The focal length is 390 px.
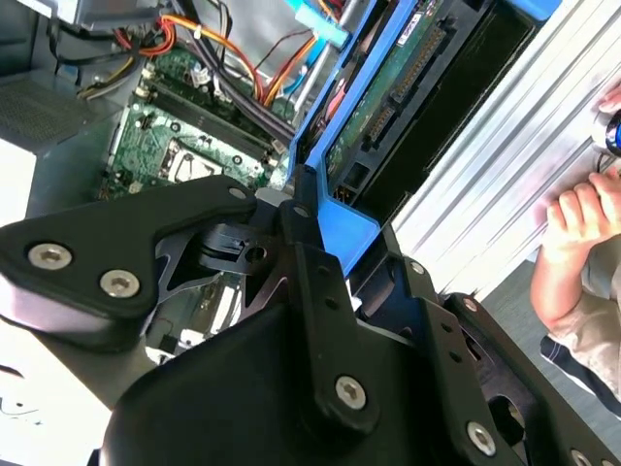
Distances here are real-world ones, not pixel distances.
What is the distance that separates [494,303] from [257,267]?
1.758 meters

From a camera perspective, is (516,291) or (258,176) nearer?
(258,176)

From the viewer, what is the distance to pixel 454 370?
0.081 m

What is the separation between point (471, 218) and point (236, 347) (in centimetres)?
47.0

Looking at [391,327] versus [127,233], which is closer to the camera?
[127,233]

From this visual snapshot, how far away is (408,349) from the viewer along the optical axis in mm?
91

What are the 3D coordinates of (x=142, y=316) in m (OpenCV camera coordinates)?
(-0.028, 0.014, 0.065)

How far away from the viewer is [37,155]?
0.289 meters

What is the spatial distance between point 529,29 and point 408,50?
0.108 feet

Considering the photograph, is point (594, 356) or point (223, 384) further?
point (594, 356)

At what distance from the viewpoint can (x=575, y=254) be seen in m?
0.490

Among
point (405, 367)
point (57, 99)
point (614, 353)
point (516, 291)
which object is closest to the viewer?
point (405, 367)

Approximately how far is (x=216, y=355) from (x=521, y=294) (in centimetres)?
181.5

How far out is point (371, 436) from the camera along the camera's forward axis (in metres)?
0.066

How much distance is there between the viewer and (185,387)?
2.33 inches

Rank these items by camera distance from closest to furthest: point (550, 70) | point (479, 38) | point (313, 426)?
point (313, 426) < point (479, 38) < point (550, 70)

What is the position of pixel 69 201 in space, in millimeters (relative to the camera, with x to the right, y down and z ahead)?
(-251, -31, 397)

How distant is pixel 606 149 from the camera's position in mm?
421

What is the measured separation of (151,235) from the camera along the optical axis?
80 mm

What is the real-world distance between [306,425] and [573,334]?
0.702m

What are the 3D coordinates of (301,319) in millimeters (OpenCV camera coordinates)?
(-2, 18, 76)

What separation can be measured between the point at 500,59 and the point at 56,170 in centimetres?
35.4

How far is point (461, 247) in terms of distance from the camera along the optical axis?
0.507 metres
